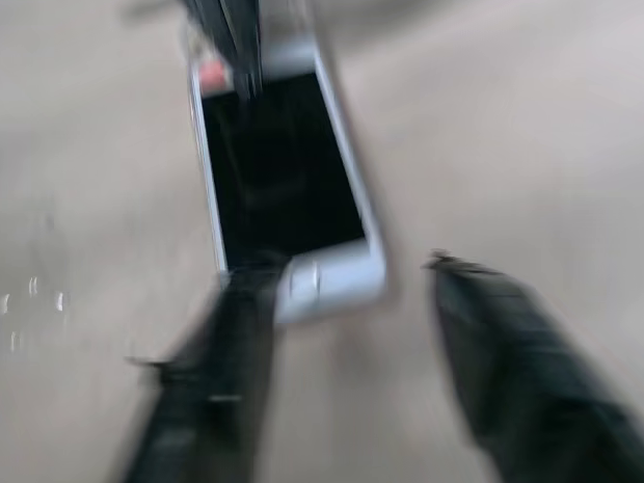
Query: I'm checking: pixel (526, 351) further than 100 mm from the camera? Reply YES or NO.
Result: NO
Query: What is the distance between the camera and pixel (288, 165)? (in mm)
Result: 162 mm
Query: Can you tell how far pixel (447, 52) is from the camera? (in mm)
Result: 184 mm
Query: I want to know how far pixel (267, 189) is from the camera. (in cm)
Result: 15.9 cm
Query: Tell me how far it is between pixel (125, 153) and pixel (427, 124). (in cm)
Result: 12.9 cm
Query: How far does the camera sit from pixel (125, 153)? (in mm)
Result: 174 mm
